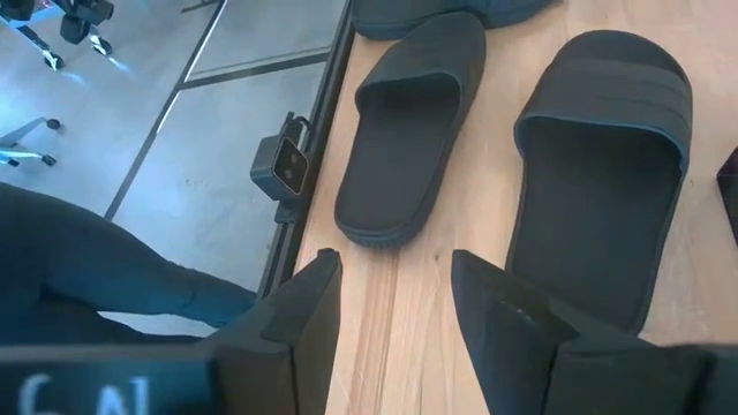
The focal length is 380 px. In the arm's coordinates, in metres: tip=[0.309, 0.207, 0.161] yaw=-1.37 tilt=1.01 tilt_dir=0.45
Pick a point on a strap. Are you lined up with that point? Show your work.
Strap: at (595, 91)
Going straight down, the gripper lands at: (480, 377)
Error right in the picture ≈ 0.110 m
Error up in the picture ≈ 0.158 m
Picture right, in the arm's axes = (cos(yaw), sin(yaw)) = (cos(-1.37), sin(-1.37)) = (0.199, -0.980)
Picture up, in the arm's axes = (-sin(yaw), cos(yaw)) = (0.980, 0.199)
Move = error right × picture right + error up × picture up = 0.110 × (0.199, -0.980) + 0.158 × (0.980, 0.199) = (0.177, -0.076) m
Goal = tip + move = (0.309, 0.207) + (0.177, -0.076) = (0.486, 0.131) m
Distance to move = √(0.177² + (-0.076)²) = 0.193 m
Lined up (within 0.02 m)? 0.193 ≥ 0.02, so no
